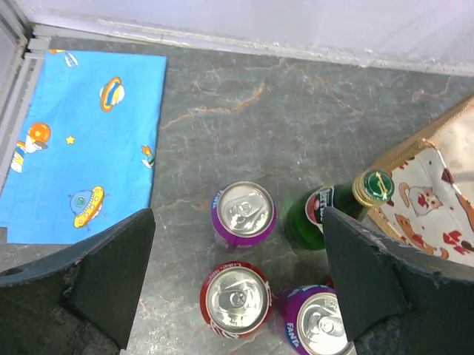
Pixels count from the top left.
Prompt: From this photo, how wide is the red can @ (235, 296)?
Response: Around 61 millimeters across.

Prompt: please estimate depth for the green Perrier bottle @ (371, 190)
Response: Estimated at 213 millimeters.

Prompt: Can you estimate how wide the purple can @ (242, 208) actually is?
Response: Just about 61 millimeters.

